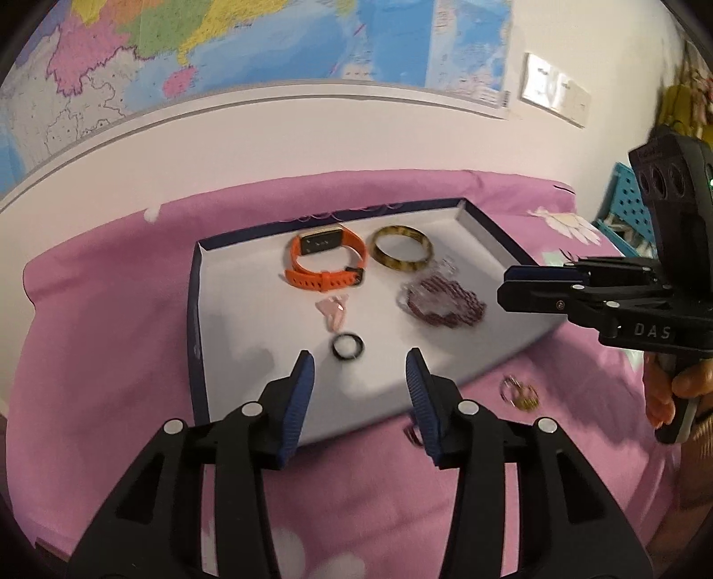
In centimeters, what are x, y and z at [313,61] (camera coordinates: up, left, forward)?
(23.0, 4.7, 20.6)

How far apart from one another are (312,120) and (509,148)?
0.322 meters

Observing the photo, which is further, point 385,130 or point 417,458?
point 385,130

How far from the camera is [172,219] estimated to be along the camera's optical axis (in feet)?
0.791

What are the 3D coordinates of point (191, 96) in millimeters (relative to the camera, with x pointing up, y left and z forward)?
(189, 166, 183)

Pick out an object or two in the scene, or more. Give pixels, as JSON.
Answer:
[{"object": "black ring", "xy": [348, 346]}]

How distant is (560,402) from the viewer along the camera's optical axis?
0.159m

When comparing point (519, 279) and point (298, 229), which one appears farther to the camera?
point (298, 229)

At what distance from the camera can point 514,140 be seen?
1.160ft

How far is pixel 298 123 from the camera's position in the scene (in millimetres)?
251

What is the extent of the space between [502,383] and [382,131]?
29.3 centimetres

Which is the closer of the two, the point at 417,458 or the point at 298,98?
the point at 417,458

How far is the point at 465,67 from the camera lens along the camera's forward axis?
24.9cm

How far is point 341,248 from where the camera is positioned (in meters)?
0.257

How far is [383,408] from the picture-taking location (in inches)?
6.24

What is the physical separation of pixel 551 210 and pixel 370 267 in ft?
1.561

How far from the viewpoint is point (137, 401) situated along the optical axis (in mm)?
135

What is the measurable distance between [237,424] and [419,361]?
0.238 feet
